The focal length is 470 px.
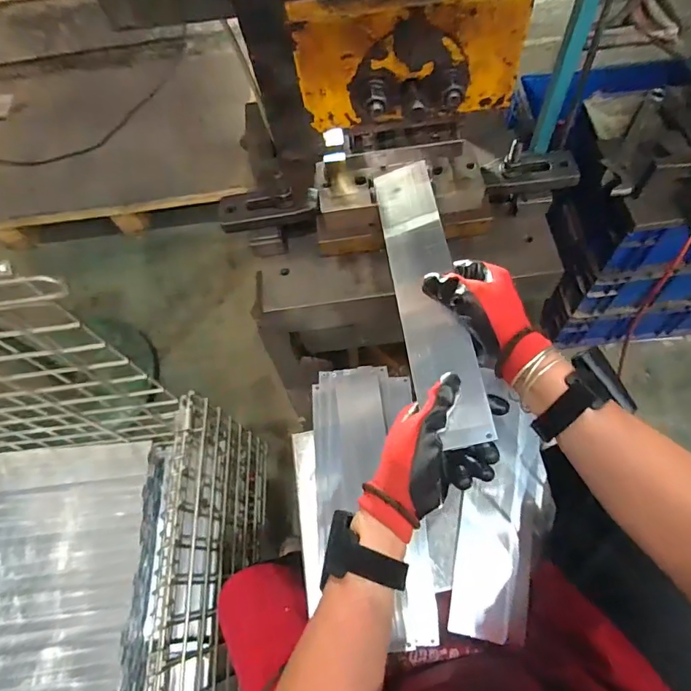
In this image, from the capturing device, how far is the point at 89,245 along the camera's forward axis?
1.526m

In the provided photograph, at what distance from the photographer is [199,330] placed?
4.474 feet

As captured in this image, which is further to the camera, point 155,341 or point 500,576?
point 155,341

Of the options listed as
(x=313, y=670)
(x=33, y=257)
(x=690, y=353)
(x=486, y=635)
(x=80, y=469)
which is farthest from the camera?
(x=33, y=257)

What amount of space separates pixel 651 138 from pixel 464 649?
913 mm

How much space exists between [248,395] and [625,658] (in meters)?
1.051

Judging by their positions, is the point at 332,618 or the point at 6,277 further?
the point at 6,277

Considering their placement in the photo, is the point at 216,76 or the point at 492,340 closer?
the point at 492,340

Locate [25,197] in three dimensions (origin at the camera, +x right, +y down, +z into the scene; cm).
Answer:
(-90.1, -41.8, 141.8)

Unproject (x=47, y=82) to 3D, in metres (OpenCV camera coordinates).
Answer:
(-0.882, -0.784, 1.498)

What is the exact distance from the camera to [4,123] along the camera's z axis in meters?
1.620

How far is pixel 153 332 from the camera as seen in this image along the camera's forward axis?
134.8 centimetres

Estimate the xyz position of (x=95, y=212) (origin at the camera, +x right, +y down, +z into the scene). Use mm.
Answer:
(-742, -395, 1479)

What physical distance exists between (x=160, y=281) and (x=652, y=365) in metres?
1.442

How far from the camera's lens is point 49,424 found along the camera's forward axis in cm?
81.5

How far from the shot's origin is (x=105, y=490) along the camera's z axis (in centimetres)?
105.4

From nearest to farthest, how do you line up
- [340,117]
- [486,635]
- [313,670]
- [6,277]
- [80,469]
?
[313,670] < [340,117] < [6,277] < [486,635] < [80,469]

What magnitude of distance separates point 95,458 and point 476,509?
834mm

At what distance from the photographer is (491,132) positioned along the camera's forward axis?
0.667 metres

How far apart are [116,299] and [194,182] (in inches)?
16.53

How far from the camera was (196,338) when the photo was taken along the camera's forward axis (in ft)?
4.433

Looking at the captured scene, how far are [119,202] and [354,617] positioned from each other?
1469 millimetres

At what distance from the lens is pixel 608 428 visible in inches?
13.99
